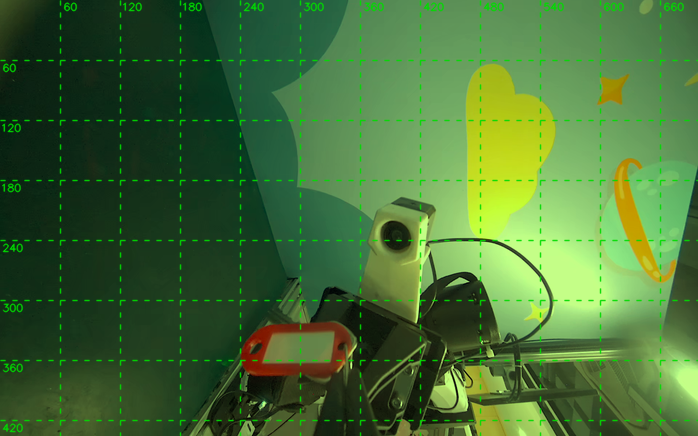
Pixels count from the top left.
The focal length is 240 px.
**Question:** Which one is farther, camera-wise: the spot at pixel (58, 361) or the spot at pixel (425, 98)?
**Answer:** the spot at pixel (425, 98)

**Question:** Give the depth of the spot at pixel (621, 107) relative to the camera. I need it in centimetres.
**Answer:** 49 centimeters

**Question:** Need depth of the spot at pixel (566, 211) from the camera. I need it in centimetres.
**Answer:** 57 centimeters

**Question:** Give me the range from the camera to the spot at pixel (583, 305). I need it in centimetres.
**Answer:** 63 centimeters

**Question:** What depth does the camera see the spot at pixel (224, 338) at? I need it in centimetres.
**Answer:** 43 centimeters

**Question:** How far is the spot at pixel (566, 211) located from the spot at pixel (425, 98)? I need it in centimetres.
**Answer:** 41 centimeters

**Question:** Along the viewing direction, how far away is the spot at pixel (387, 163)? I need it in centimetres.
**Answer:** 59 centimeters

